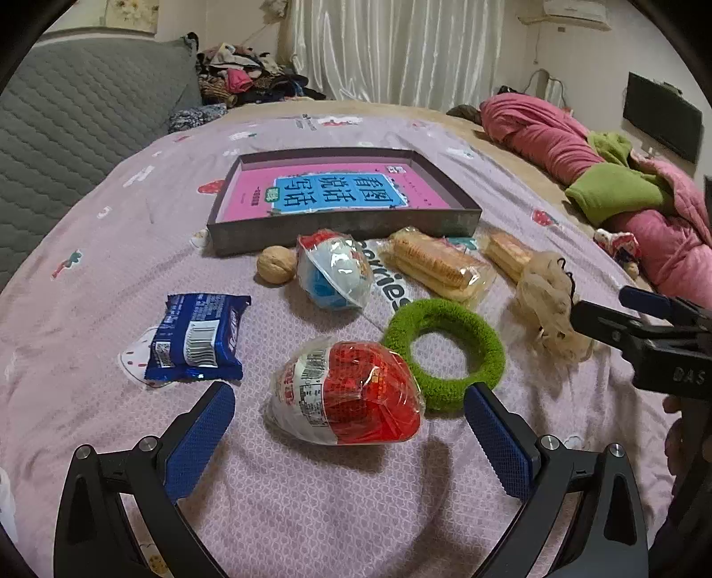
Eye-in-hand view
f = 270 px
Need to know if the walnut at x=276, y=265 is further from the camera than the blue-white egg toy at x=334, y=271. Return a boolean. true
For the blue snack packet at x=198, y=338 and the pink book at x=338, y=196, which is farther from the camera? The pink book, by depth.
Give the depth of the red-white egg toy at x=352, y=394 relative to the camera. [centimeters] 10.4 centimeters, roughly.
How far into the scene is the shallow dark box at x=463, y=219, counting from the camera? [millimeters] 288 millimeters, roughly.
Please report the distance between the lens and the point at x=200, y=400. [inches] I'd estimate 3.5 inches.
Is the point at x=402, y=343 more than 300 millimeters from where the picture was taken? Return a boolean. false
